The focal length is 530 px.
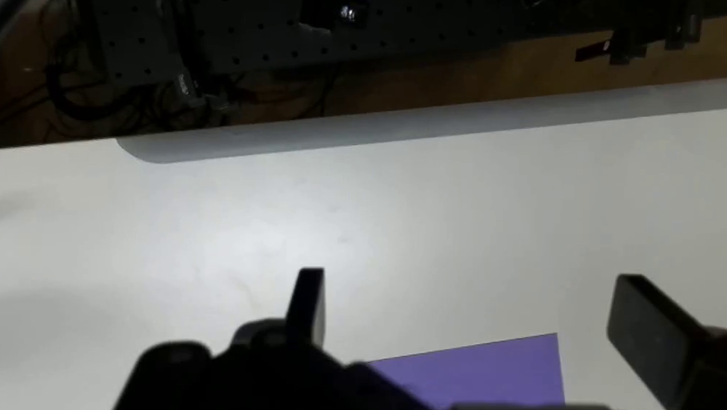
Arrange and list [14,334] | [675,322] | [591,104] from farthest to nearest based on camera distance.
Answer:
1. [14,334]
2. [591,104]
3. [675,322]

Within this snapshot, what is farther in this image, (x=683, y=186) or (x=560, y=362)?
(x=560, y=362)

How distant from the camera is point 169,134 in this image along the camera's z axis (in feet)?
2.104

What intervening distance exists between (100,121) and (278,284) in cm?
97.5

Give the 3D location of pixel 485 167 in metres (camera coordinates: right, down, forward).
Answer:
(0.146, -0.044, 0.636)

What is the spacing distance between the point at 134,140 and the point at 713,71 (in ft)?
5.204

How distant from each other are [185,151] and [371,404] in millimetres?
594

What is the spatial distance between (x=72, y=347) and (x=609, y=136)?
715 mm

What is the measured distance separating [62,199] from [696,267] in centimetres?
78.2

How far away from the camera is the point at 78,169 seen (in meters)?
0.636

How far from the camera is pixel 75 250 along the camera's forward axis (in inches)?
25.80

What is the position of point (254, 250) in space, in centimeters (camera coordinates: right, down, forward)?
(-13.4, 5.6, 65.4)

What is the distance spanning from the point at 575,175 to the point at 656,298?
536 mm

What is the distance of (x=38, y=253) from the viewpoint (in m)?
0.656

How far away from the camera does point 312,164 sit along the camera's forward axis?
0.634 metres

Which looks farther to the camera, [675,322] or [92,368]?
[92,368]

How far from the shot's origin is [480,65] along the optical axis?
1.521 m

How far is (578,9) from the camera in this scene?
59.6 cm

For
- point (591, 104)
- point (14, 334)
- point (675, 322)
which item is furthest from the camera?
point (14, 334)

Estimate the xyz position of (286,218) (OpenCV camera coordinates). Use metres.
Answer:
(-0.094, 0.017, 0.647)

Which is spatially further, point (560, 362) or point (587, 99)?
point (560, 362)

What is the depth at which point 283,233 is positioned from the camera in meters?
0.650

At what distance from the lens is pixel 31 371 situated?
68.8 cm
